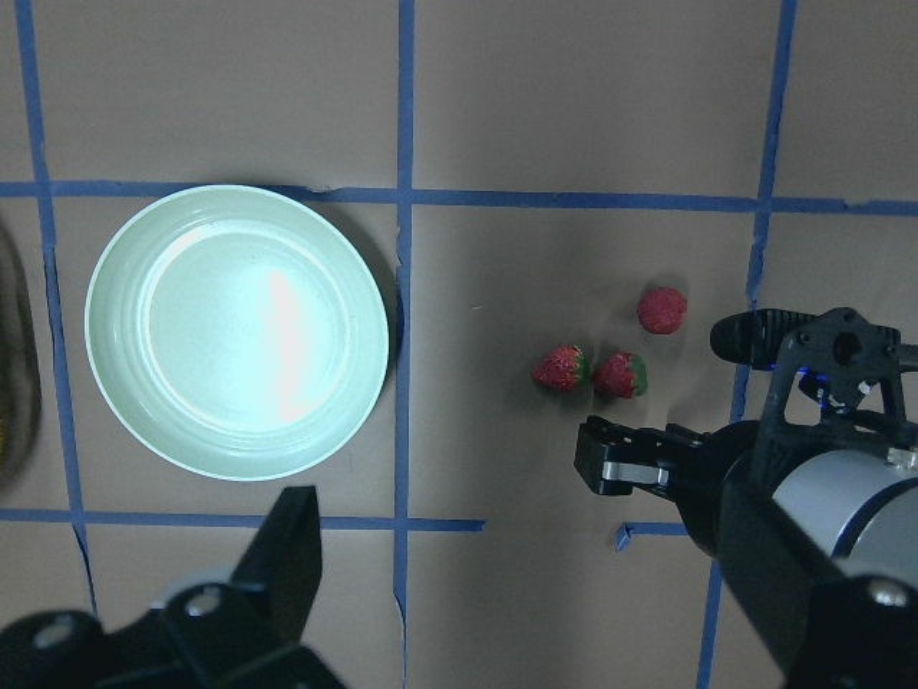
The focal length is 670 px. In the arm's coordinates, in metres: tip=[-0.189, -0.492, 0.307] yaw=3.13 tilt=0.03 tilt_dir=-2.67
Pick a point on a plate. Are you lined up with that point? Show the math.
Plate: pixel (237, 329)
Going straight down, the gripper lands at: (486, 313)
Offset right in the image ≈ -0.167 m
Offset up in the image ≈ -0.007 m
Image right, in the arm's axes = (cos(yaw), sin(yaw)) = (cos(3.13), sin(3.13)) = (-1.000, 0.012)
Image up, in the arm's axes = (-sin(yaw), cos(yaw)) = (-0.012, -1.000)
Move = offset right × image right + offset up × image up = -0.167 × (-1.000, 0.012) + (-0.007) × (-0.012, -1.000) = (0.167, 0.005) m
Target = tip + move = (-0.189, -0.492) + (0.167, 0.005) = (-0.022, -0.487) m
Length of the move = √(0.167² + 0.005²) = 0.167 m
Lined up (within 0.02 m)? 0.167 ≥ 0.02, so no
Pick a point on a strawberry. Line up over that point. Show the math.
Strawberry: pixel (562, 369)
Going straight down, the gripper lands at: (486, 313)
Offset right in the image ≈ 0.048 m
Offset up in the image ≈ -0.034 m
Image right, in the arm's axes = (cos(yaw), sin(yaw)) = (cos(3.13), sin(3.13)) = (-1.000, 0.012)
Image up, in the arm's axes = (-sin(yaw), cos(yaw)) = (-0.012, -1.000)
Move = offset right × image right + offset up × image up = 0.048 × (-1.000, 0.012) + (-0.034) × (-0.012, -1.000) = (-0.048, 0.035) m
Target = tip + move = (-0.189, -0.492) + (-0.048, 0.035) = (-0.237, -0.457) m
Length of the move = √((-0.048)² + 0.035²) = 0.059 m
Lined up already (within 0.02 m)? 0.059 ≥ 0.02, so no
